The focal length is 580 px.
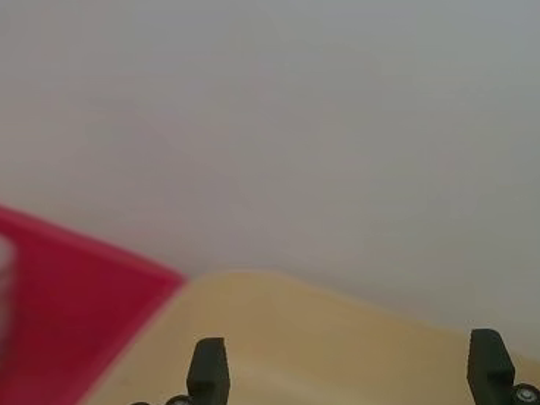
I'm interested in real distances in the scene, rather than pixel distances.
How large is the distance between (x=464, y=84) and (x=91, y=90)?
0.27 meters

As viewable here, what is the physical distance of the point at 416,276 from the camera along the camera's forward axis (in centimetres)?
41.5

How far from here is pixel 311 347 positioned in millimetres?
389

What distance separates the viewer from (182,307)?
0.35m

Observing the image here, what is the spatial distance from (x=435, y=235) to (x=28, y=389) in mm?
275

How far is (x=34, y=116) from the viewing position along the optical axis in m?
0.47

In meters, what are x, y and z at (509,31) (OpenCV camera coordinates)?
(0.137, -0.098, 0.321)

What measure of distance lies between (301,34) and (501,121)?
13.5 centimetres

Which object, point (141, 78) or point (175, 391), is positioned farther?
point (141, 78)

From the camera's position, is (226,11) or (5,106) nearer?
(226,11)

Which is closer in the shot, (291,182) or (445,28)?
(445,28)

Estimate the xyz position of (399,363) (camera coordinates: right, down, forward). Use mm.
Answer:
(87, 108, 376)

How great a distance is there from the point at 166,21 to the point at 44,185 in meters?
0.18

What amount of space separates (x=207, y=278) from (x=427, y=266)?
158 millimetres

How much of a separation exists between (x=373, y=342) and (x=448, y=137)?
5.62 inches

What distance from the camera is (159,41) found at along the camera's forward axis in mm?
411

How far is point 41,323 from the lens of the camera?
39.5 cm

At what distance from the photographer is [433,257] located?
402mm

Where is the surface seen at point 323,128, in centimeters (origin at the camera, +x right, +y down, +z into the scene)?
(3.7, -5.0, 39.1)

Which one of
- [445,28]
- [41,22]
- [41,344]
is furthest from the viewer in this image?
[41,22]

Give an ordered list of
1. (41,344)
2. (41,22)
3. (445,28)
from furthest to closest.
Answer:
1. (41,22)
2. (41,344)
3. (445,28)

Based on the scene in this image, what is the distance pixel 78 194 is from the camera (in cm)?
48.9

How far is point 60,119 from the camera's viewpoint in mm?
467
